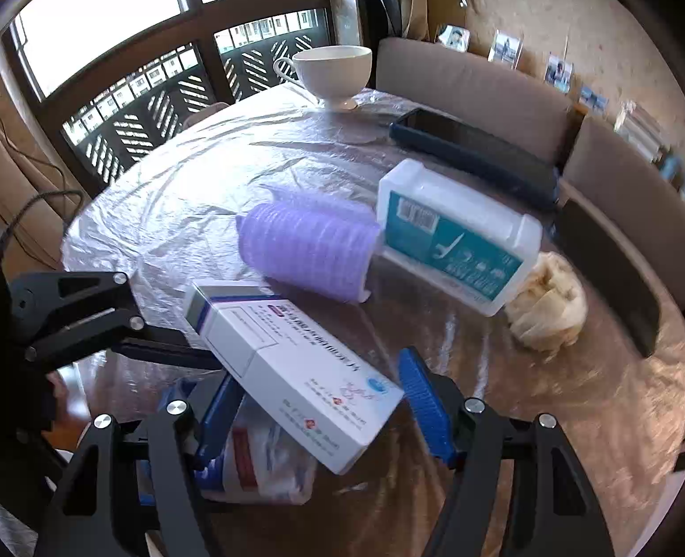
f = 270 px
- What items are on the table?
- Cup, purple roller, white boxes or containers, dark flat devices, crumpled ball, plastic packet
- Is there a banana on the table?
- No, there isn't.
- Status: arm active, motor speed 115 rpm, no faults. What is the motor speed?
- 115 rpm
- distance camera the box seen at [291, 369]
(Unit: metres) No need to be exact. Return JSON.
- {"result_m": 0.08}
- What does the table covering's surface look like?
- It is shiny and wrinkled, like a clear plastic sheet.
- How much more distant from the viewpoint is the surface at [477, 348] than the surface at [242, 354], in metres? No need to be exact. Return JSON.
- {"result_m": 0.04}
